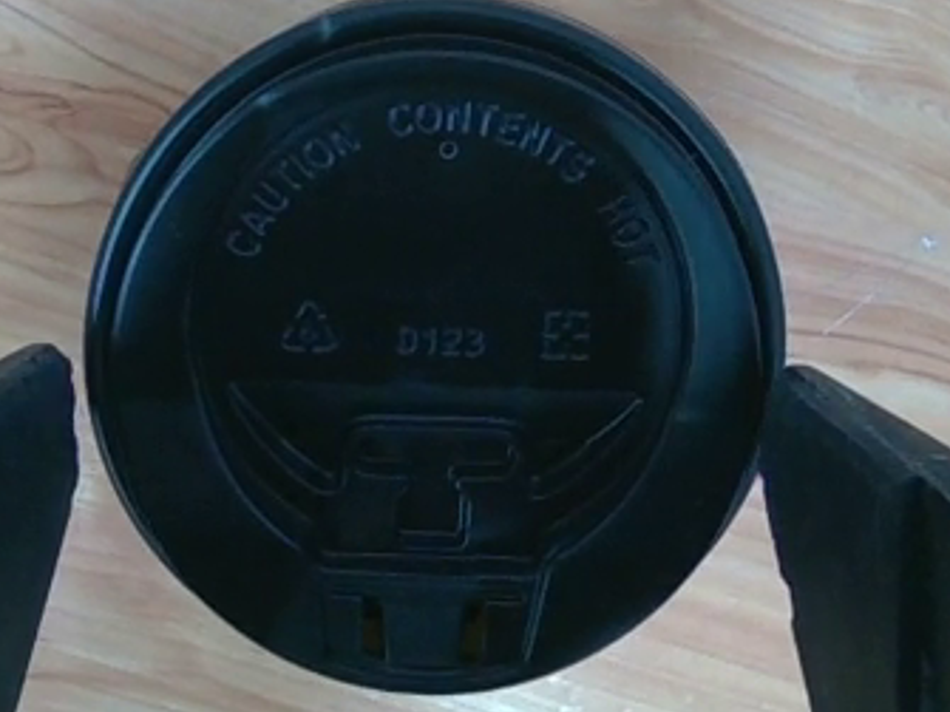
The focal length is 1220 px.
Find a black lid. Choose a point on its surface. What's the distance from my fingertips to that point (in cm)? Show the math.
Where the fingertips would meet: pixel (415, 382), depth ≈ 14.9 cm
Black lid: pixel (438, 333), depth ≈ 14.5 cm
Ahead = object depth - fingertip depth = 14.5 - 14.9 = -0.4 cm
Right of the fingertips ≈ 0.3 cm
Down from the fingertips ≈ -0.6 cm
Total distance = sqrt(ahead^2 + right^2 + down^2) = sqrt((-0.4)^2 + 0.3^2 + (-0.6)^2) = 0.8 cm
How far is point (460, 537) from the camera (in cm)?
14.6
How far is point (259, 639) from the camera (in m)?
0.147
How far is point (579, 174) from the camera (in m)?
0.142
